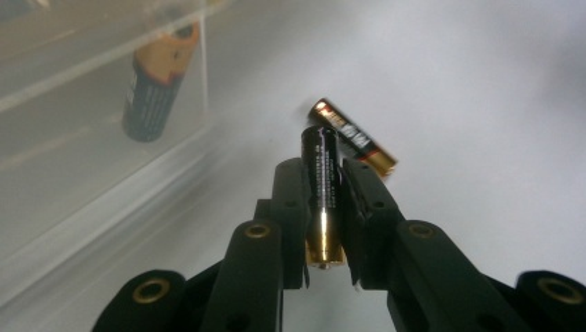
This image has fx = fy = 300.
> what depth is pixel (451, 179) at
Tell me briefly.
About 0.166 m.
> what depth is pixel (386, 90) at
Tell me briefly.
About 0.181 m.
> what depth is pixel (527, 123) at
Tell me briefly.
About 0.196 m.
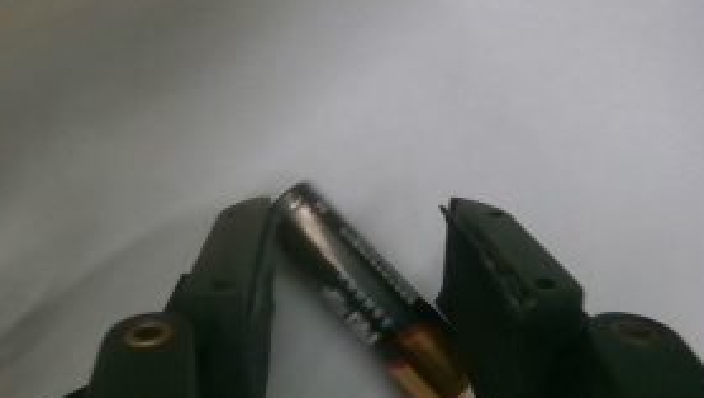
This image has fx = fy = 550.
> what depth is pixel (545, 371) at
Tell me briefly.
About 0.065 m.
> what depth is pixel (77, 378) at
Tell me briefly.
About 0.096 m.
> what depth is pixel (472, 6) at
Tell me briefly.
About 0.159 m.
